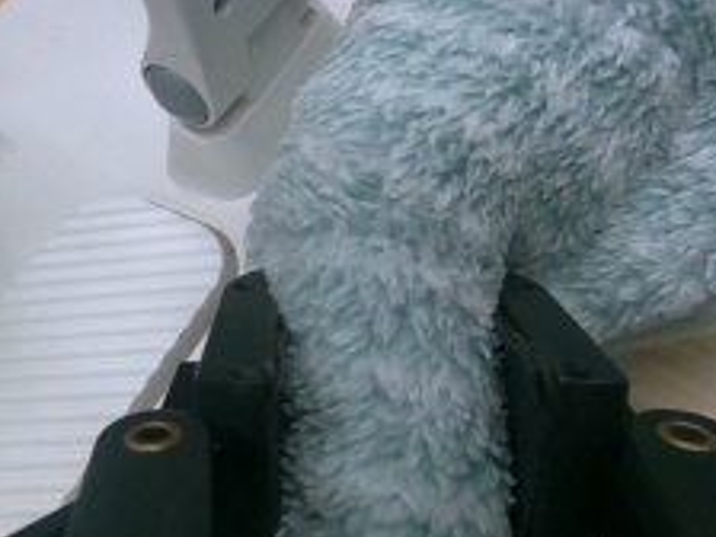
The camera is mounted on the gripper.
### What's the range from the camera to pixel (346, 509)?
~0.066 meters

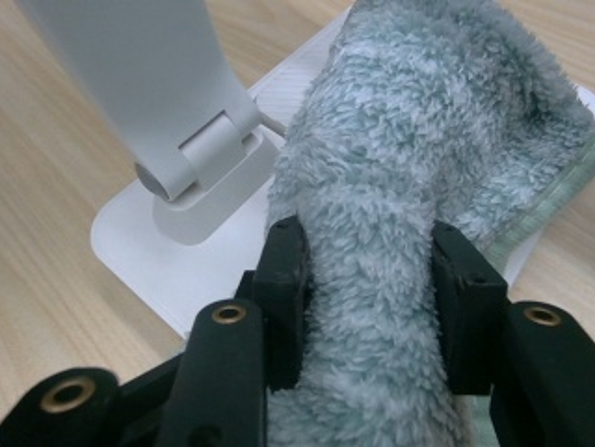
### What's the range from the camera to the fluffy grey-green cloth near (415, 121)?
~0.092 meters

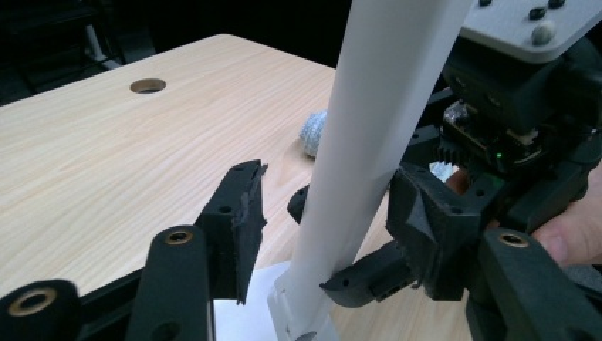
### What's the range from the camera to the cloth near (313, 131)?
~0.332 meters

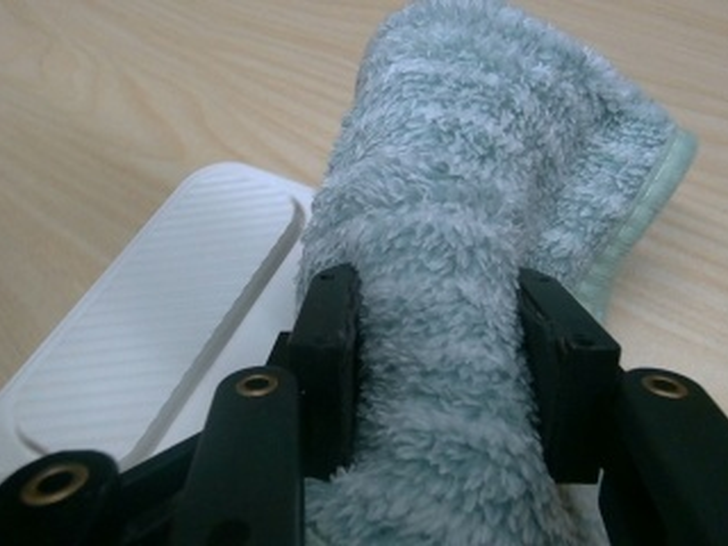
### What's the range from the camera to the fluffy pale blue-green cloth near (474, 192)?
~0.084 meters

